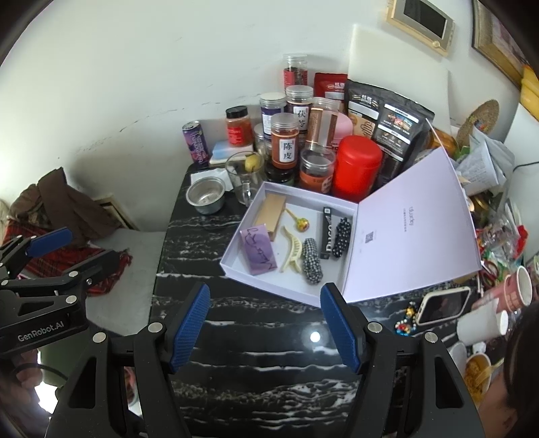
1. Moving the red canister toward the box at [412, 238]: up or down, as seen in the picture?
down
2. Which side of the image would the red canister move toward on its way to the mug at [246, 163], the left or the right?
left
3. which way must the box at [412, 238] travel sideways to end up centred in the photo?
left
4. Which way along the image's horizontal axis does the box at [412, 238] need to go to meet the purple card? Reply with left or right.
left
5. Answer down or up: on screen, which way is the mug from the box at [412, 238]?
up
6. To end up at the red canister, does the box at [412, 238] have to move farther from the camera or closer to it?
farther
